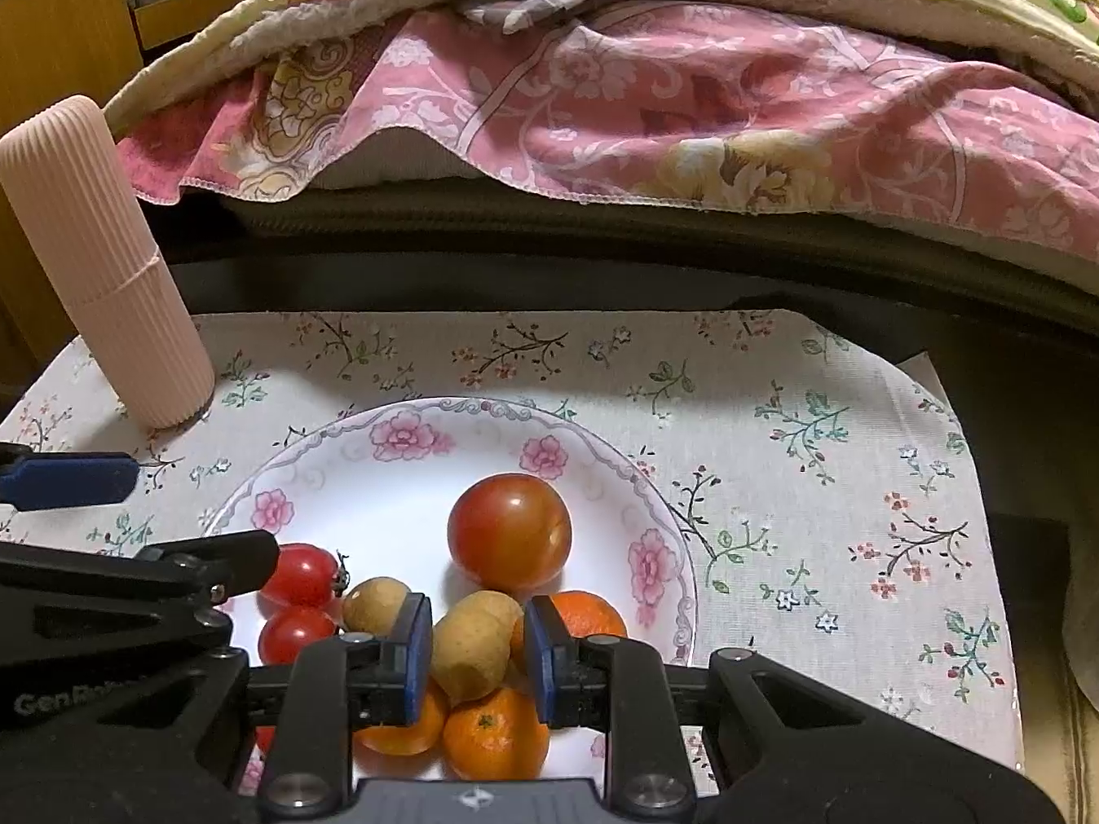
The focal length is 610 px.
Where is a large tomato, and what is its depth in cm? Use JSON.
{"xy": [507, 531], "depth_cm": 19.1}
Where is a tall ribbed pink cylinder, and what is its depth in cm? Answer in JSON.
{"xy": [102, 262], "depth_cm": 22.8}
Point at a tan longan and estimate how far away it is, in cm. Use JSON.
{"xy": [470, 650], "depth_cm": 16.2}
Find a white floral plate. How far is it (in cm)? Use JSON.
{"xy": [381, 490], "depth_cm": 24.8}
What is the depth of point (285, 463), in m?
0.238
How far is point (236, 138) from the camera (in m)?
0.262
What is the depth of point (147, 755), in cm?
5.6
